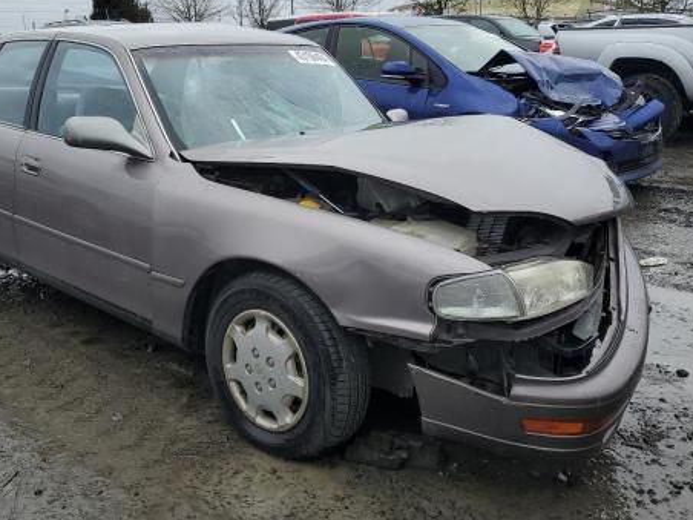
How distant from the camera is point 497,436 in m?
2.56

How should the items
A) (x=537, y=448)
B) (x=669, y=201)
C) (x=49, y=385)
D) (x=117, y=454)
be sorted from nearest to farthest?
(x=537, y=448) < (x=117, y=454) < (x=49, y=385) < (x=669, y=201)

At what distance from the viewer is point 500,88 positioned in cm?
699

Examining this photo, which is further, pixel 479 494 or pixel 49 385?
pixel 49 385

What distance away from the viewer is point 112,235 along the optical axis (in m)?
3.43

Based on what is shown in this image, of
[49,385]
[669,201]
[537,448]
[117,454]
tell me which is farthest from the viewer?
[669,201]

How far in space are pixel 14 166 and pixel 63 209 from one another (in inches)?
20.2

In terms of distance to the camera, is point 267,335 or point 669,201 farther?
point 669,201

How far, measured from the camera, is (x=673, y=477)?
9.78 feet

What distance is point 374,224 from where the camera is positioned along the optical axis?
2834 mm

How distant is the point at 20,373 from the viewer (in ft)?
12.4

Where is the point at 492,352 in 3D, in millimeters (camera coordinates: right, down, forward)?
(472, 297, 2628)

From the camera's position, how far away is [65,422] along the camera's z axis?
3.32 metres

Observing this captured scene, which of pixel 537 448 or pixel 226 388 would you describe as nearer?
pixel 537 448

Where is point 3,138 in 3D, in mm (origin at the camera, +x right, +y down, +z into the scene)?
(-1807, -638, 4062)

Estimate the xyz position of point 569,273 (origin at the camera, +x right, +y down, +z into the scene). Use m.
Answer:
(0.76, 0.05, 2.79)

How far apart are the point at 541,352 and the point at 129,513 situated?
4.91 ft

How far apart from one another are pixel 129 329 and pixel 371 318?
211cm

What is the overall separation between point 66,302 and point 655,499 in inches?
132

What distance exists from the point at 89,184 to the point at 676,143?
8.96 metres

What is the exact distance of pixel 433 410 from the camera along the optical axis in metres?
2.62

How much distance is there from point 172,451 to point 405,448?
2.96 ft

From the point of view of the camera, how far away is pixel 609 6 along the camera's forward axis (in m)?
52.1
